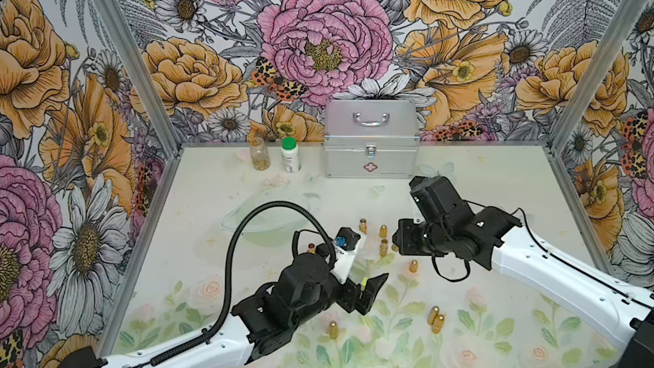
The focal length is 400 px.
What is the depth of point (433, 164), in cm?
119.7
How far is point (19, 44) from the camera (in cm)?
68.5
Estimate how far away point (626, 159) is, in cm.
97.5
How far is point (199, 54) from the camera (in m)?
1.037
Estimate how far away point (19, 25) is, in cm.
68.5
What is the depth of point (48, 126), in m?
0.756
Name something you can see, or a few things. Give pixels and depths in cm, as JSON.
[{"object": "white bottle green cap", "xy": [289, 148], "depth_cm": 111.3}]
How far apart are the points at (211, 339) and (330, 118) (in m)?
0.691
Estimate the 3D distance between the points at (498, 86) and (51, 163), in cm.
106.9
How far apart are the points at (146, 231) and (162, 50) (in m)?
0.483
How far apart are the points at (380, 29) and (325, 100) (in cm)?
25.8
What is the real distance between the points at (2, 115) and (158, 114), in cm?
51.1
